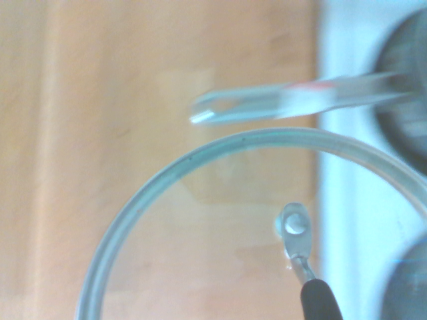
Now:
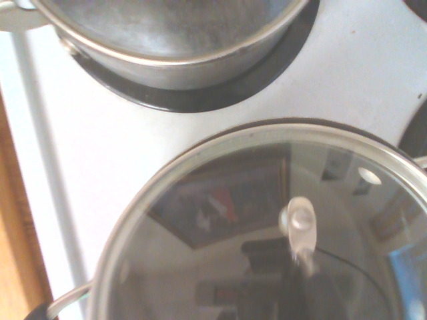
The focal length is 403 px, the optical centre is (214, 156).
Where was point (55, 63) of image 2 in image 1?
[361, 133]
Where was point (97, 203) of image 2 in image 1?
[376, 238]
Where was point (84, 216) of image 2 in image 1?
[366, 245]
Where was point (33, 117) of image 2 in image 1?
[340, 167]
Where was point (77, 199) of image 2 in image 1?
[362, 232]
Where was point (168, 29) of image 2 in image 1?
out of view
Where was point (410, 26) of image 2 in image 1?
out of view
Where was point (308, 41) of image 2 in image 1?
out of view
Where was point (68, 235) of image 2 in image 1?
[353, 258]
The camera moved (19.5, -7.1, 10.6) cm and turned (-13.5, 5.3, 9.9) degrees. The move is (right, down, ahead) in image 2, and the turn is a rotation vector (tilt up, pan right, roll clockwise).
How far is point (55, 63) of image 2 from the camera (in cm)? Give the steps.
Same point in image 1: (361, 133)
Lens distortion: small
Without the rotation = (361, 133) rotated by (13.5, -5.3, -9.9) degrees = (312, 14)
Shift in x = 312 - 55 = 257 px
Pixels from centre = 312 - 214 = 98 px
Depth = (focal length * move right - pixels from centre * move ahead) / shift = (403 * 19.5 - 98 * 10.6) / 257 = (7858.5 - 1038.8) / 257 = 6819.7 / 257 = 26.5 cm
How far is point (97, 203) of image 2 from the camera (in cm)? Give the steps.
Same point in image 1: (376, 238)
Lens distortion: small
Without the rotation = (376, 238) rotated by (13.5, -5.3, -9.9) degrees = (336, 117)
Shift in x = 336 - 97 = 239 px
Pixels from centre = 336 - 214 = 122 px
Depth = (focal length * move right - pixels from centre * move ahead) / shift = (403 * 19.5 - 122 * 10.6) / 239 = (7858.5 - 1293.2) / 239 = 6565.3 / 239 = 27.5 cm
